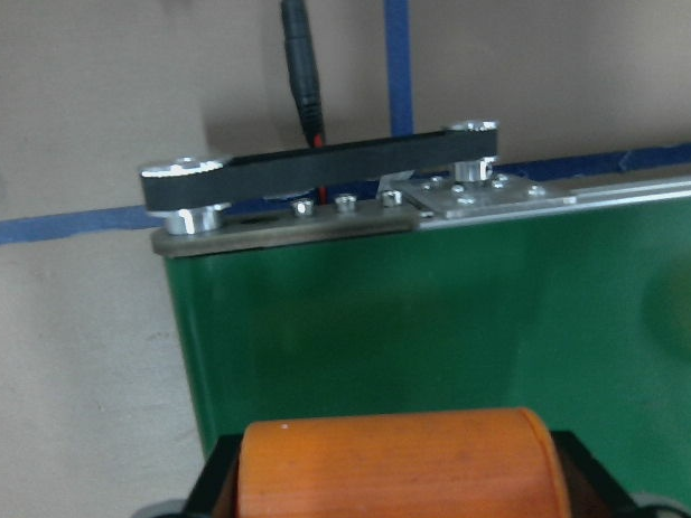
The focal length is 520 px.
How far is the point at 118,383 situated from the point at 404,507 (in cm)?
16.3

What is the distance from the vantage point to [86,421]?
24.4 cm

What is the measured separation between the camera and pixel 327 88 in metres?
0.214

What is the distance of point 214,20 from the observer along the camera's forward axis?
7.89 inches

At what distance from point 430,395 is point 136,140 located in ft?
0.496

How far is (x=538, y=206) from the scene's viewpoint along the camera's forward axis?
16.9 centimetres

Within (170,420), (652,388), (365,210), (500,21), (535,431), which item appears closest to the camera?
(535,431)

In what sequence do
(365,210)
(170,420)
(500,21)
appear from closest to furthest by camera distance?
(365,210)
(500,21)
(170,420)

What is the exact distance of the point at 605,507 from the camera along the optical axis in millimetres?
109

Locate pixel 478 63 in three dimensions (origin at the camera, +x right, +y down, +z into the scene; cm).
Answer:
(5.6, -8.3, 22.0)

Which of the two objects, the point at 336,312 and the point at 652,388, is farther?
the point at 652,388

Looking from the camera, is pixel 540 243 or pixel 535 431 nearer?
pixel 535 431

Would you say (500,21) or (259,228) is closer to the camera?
(259,228)

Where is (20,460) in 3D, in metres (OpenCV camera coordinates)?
(-0.153, 0.095, 0.245)

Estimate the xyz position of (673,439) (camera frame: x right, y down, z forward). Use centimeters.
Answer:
(13.1, 7.2, 20.5)

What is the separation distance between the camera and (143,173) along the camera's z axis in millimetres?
149

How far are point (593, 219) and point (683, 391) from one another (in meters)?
0.085

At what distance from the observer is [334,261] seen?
0.529 ft

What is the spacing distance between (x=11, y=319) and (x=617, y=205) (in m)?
0.243

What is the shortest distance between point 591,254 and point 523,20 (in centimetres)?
10.8

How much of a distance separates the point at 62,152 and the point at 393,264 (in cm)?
14.1

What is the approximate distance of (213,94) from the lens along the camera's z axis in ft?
0.683

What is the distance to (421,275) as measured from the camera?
0.168 metres
